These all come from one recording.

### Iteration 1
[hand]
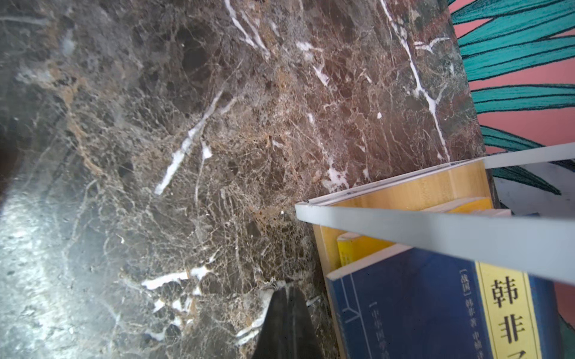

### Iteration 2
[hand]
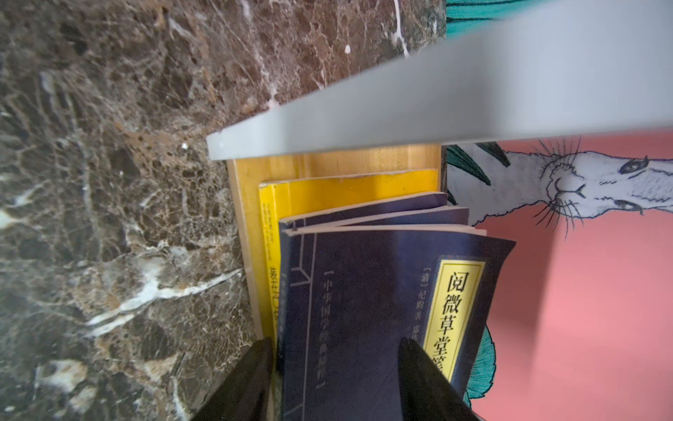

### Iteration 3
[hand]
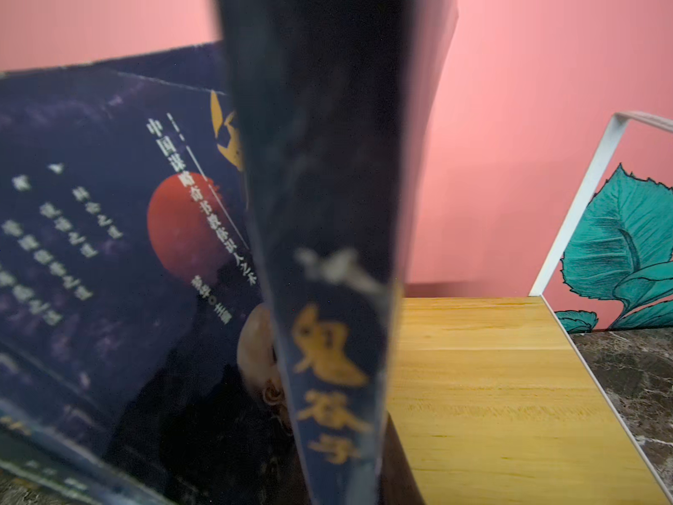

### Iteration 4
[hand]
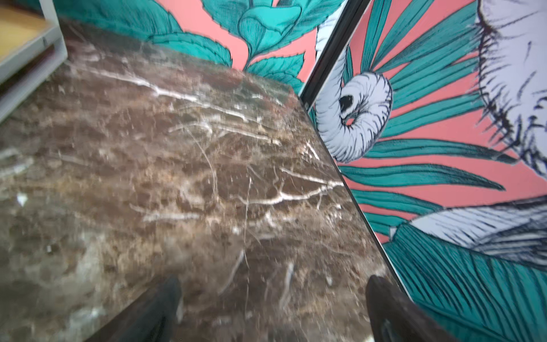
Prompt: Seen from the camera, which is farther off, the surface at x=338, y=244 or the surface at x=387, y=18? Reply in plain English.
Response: The surface at x=387, y=18 lies farther out.

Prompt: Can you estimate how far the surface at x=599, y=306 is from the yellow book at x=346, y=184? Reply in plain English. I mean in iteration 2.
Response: Approximately 333 mm.

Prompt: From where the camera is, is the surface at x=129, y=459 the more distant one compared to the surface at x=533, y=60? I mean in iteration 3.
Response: no

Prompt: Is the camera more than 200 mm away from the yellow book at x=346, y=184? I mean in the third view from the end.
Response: no

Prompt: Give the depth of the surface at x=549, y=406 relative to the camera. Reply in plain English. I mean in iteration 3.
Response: Maybe 188 mm.

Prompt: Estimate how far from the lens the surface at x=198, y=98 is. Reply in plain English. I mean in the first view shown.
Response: I'd estimate 149 mm.

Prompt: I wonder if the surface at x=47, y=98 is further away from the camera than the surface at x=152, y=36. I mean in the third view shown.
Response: no

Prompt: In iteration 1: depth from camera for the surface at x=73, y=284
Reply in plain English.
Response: It's roughly 116 mm from the lens.

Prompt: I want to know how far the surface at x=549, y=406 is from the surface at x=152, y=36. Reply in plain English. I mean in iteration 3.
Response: Close to 441 mm.

